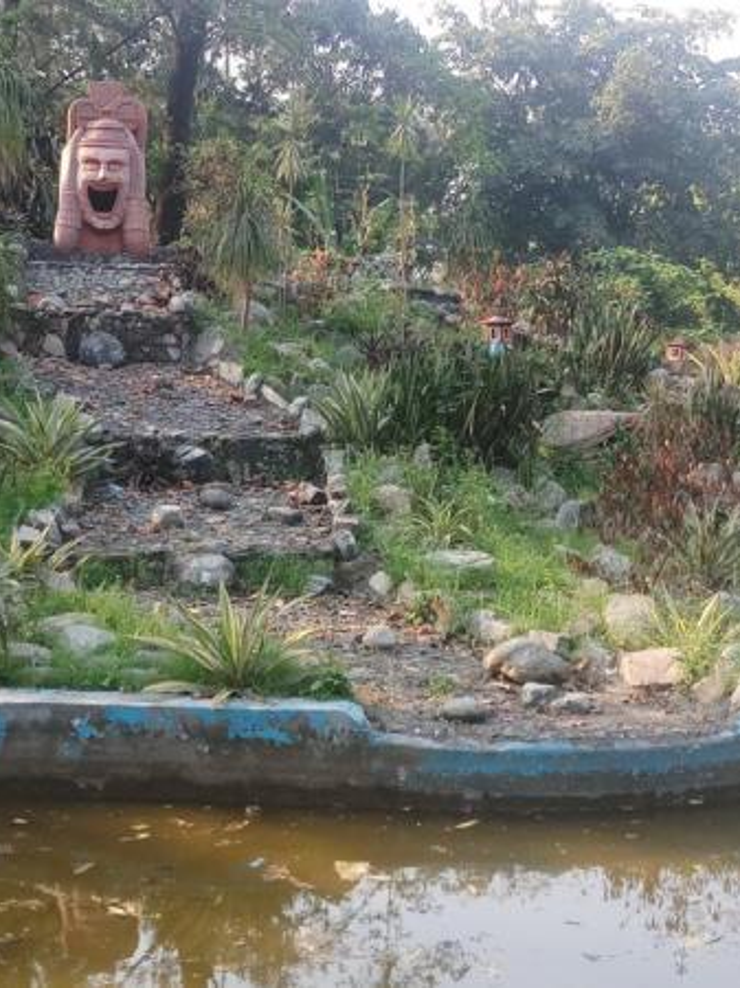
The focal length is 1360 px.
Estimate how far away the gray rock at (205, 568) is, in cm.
709.8
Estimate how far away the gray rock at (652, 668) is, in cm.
589.8
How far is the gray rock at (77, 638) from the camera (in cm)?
570.3
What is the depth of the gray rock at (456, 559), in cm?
718.9
